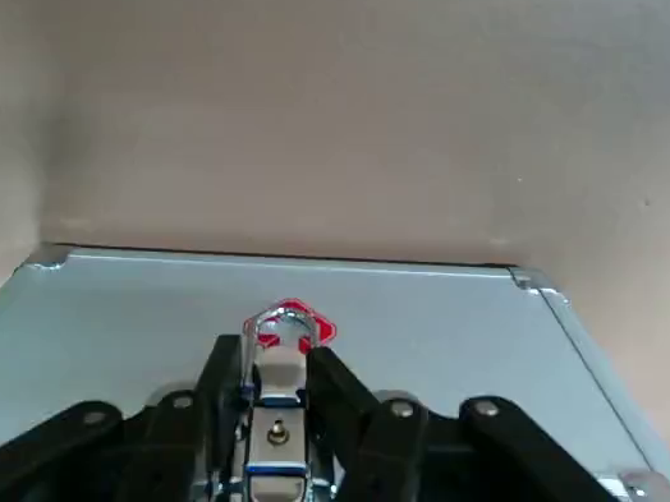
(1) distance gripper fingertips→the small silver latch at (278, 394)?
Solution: 1.0 cm.
